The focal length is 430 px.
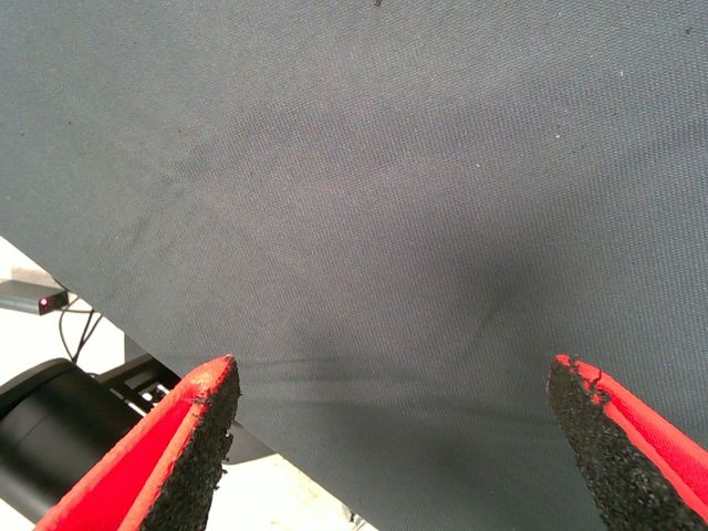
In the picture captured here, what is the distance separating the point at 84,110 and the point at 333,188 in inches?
3.81

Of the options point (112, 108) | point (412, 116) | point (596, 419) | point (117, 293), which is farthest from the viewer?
point (117, 293)

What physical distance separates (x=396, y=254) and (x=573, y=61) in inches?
2.89

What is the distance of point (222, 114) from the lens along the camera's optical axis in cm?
14.0

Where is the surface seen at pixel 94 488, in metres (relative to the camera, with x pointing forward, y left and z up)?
(0.059, 0.037, -0.030)

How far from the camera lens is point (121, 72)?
0.475ft

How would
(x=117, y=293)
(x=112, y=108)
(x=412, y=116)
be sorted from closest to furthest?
(x=412, y=116)
(x=112, y=108)
(x=117, y=293)

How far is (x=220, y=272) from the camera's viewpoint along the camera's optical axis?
0.156 metres

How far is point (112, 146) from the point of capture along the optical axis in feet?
0.502

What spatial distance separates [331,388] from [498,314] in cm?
6.6

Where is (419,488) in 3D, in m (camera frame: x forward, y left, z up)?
(0.161, -0.024, -0.082)

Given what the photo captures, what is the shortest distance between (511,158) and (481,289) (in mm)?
41

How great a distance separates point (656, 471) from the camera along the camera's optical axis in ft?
0.209

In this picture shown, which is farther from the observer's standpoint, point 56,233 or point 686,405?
point 56,233

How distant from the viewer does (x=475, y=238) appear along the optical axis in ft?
0.435

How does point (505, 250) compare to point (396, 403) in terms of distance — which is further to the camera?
point (396, 403)

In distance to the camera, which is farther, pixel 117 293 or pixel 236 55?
pixel 117 293

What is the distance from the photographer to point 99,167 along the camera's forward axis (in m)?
0.156

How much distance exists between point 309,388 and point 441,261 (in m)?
0.069

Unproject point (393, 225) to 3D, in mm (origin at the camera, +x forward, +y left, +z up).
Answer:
(137, -12, 16)

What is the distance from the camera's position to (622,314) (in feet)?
0.423

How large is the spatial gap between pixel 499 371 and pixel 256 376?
0.089 metres

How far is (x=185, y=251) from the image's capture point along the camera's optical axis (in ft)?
0.516
